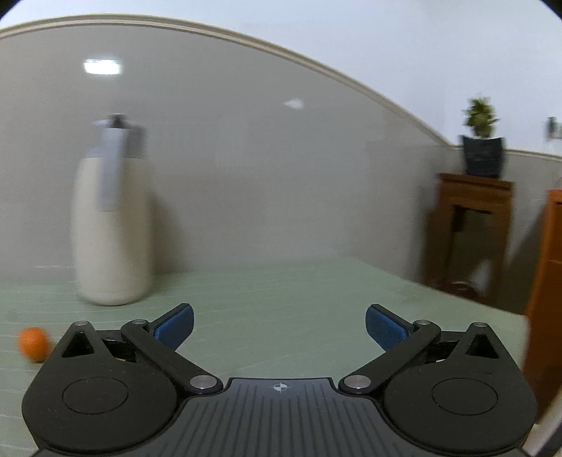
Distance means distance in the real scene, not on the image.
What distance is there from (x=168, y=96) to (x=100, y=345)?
49.9cm

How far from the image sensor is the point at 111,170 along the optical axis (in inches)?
9.66

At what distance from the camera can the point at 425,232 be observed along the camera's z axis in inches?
39.37

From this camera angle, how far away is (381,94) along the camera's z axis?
0.725 metres

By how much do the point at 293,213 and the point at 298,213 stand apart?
0.016m

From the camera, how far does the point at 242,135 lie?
516mm

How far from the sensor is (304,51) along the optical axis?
0.564 m

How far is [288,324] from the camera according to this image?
1.089ft

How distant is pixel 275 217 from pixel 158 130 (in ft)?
1.035

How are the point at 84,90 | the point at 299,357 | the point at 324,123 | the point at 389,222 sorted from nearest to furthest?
the point at 299,357, the point at 84,90, the point at 324,123, the point at 389,222

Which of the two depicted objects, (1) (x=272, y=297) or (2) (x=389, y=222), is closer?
(1) (x=272, y=297)

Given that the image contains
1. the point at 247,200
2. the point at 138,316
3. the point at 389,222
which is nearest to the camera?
the point at 138,316

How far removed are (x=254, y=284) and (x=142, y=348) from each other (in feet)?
1.306

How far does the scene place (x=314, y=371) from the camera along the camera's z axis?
23.6cm

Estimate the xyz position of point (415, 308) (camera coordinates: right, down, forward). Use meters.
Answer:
(0.237, 0.113, 0.406)

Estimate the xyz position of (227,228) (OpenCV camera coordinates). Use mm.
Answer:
(-107, -30, 539)

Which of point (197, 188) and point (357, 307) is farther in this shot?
point (197, 188)

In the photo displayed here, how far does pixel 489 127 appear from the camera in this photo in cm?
74.3

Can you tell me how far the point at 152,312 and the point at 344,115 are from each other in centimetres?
65.9

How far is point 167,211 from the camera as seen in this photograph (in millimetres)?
465

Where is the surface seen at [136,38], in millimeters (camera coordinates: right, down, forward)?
(-287, -408, 346)

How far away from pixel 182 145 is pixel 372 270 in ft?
1.705
